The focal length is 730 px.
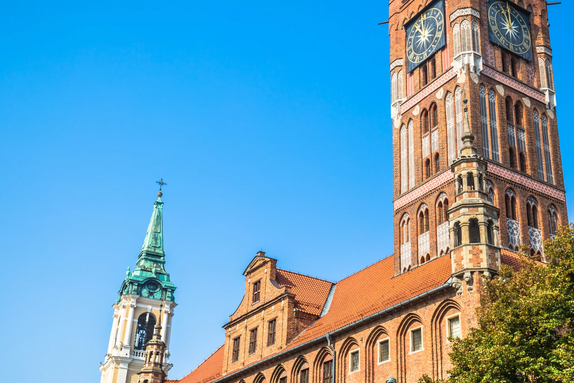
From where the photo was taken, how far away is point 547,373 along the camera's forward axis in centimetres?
2047

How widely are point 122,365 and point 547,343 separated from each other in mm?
64646

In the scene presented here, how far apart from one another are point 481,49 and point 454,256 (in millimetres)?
14605

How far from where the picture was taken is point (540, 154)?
127ft

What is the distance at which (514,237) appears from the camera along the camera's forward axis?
34.6 metres

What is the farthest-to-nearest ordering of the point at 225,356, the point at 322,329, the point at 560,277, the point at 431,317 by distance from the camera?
1. the point at 225,356
2. the point at 322,329
3. the point at 431,317
4. the point at 560,277

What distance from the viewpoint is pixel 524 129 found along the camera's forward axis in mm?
38707

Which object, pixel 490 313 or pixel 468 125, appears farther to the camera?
pixel 468 125

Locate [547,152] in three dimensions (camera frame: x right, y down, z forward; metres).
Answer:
(14.10, -2.13, 39.01)

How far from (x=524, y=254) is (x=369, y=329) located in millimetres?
9195

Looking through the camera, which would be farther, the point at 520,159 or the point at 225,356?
the point at 225,356

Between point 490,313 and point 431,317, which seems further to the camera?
point 431,317

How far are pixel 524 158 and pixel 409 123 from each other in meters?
6.79

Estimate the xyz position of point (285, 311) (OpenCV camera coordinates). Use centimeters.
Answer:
(-7, 652, 3972)

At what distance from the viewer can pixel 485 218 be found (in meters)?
29.6

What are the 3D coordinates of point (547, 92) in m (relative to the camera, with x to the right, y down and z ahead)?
(14.69, -5.58, 40.60)

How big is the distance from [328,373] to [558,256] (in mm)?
14840

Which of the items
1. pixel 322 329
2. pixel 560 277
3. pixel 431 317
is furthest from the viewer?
pixel 322 329

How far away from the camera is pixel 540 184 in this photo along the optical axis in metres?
37.4

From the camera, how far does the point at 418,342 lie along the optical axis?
30.2 m

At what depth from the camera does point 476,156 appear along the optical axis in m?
32.0

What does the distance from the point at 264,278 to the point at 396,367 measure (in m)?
13.9

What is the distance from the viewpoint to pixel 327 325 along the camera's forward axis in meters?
36.8
